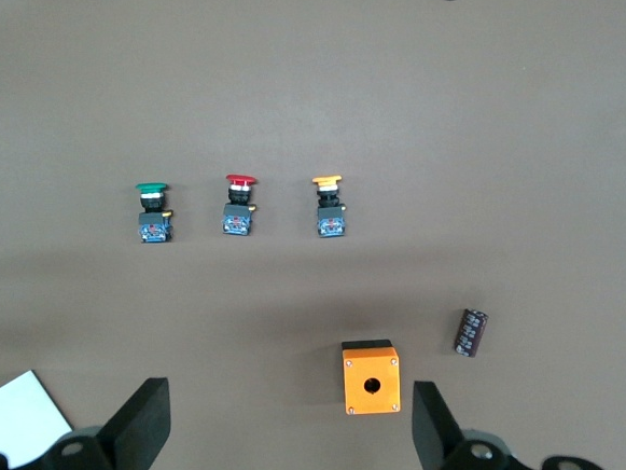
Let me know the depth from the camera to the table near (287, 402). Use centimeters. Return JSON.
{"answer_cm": 61.4}

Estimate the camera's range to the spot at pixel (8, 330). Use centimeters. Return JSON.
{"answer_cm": 60.9}

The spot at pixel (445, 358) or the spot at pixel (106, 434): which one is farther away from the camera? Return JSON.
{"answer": "spot at pixel (445, 358)"}

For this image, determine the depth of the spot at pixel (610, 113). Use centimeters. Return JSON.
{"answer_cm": 55.5}

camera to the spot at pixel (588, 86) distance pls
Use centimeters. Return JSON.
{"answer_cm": 55.1}

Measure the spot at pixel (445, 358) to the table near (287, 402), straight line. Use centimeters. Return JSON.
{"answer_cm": 24.2}

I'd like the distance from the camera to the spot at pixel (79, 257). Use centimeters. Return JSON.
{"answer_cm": 59.4}

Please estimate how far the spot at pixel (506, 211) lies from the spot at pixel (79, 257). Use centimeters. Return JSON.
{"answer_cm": 60.5}

